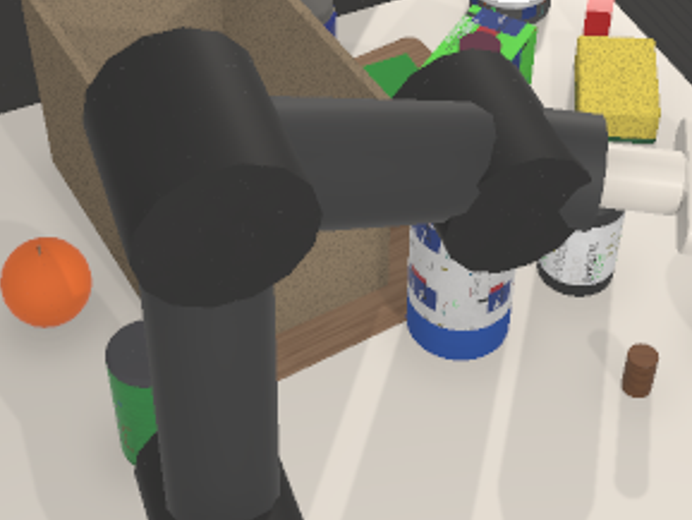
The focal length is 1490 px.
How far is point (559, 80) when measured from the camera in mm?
1522

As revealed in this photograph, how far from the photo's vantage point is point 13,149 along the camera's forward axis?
4.779ft

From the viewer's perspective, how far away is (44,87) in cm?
134.8

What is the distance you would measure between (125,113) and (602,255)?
65.0 centimetres

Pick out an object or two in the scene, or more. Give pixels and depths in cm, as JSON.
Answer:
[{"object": "cylinder", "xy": [640, 370], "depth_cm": 123.4}, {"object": "sponge", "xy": [618, 85], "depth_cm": 146.0}]

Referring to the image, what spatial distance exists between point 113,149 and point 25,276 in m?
0.543

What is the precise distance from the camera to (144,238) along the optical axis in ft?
2.345

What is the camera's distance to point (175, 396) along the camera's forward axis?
0.861 meters

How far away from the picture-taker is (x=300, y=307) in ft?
4.250

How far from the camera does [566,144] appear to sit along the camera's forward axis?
3.097 feet

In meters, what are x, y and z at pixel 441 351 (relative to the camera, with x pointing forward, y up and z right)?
(1.281, -0.076, 0.080)

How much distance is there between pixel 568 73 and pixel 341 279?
1.261 feet

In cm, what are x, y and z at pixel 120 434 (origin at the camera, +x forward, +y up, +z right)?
(119.2, -14.0, -18.0)

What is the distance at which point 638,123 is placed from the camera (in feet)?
4.727

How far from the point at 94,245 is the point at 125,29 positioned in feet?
0.666
